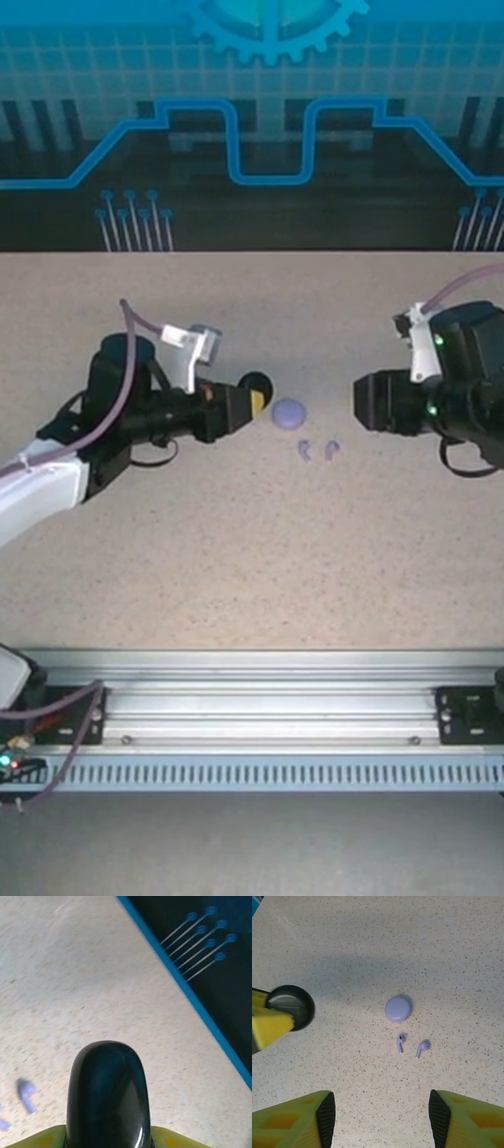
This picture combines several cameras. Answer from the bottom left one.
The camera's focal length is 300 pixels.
Operator: Looking at this photo, what's the depth of the glossy black round case at 107,1119? Roughly is fine. Say it as you would aloud.
Robot: six centimetres
Operator: 70 centimetres: is point 60,1044 farther than that from the camera?
Robot: no
Operator: Camera-to-point 52,1007 range? Roughly is fine. Say it as you would aloud.
Robot: thirty-eight centimetres
